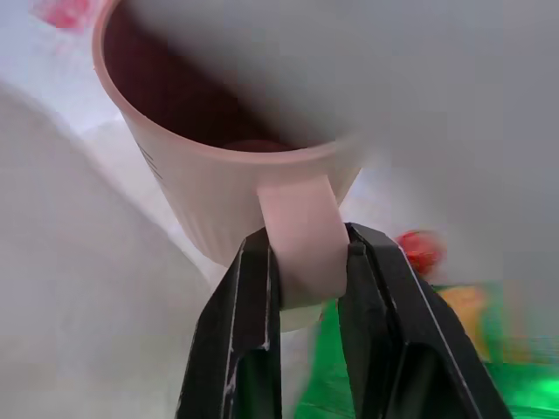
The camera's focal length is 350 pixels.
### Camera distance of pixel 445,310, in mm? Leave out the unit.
63

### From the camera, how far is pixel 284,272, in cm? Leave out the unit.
7.6

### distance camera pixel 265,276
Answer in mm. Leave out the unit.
69

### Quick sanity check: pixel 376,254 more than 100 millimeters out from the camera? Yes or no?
No

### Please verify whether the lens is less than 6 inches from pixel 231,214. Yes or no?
Yes

